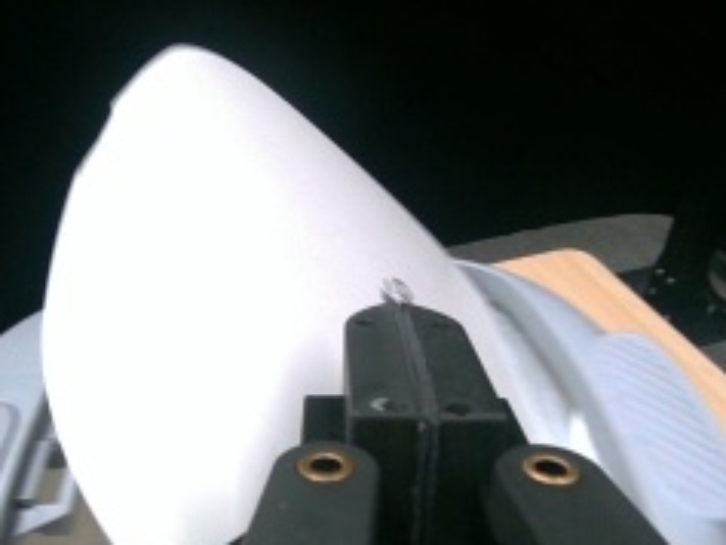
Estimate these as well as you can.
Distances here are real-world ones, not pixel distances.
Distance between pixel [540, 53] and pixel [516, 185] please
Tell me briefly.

Just about 1.0 feet.

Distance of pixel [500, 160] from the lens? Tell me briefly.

Roughly 4.9 feet.

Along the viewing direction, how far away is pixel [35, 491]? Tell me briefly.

0.5 feet.

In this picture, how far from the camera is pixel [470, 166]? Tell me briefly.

4.8 feet, roughly.

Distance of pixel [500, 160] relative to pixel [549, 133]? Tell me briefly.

Close to 0.4 feet.

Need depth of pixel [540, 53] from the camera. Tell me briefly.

4.5 feet, roughly.

